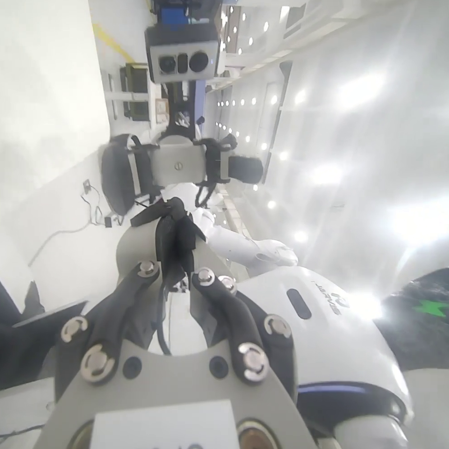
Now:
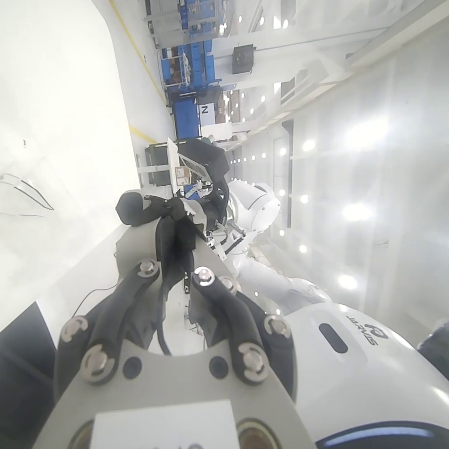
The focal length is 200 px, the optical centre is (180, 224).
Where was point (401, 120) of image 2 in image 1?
[396, 81]
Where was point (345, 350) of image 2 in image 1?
[309, 316]
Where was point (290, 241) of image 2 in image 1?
[261, 196]
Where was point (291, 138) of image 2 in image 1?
[286, 84]
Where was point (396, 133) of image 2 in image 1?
[387, 95]
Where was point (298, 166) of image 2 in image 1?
[285, 119]
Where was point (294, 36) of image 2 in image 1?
out of view
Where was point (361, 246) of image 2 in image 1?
[321, 208]
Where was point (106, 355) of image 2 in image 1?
on the gripper
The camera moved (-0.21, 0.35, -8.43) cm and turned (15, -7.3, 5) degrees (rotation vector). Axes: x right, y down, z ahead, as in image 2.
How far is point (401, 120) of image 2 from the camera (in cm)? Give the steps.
In image 1: (396, 81)
Lens distortion: small
Without the rotation = (396, 81) rotated by (-15, 7.3, -5) degrees = (406, 117)
Shift in x = 406 - 401 = 5 px, too small to triangulate
Depth ≈ 339.1 cm
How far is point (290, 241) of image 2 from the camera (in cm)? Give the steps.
In image 1: (261, 196)
Lens distortion: small
Without the rotation = (261, 196) rotated by (-15, 7.3, -5) degrees = (291, 240)
Shift in x = 291 - 290 = 1 px, too small to triangulate
Depth ≈ 591.5 cm
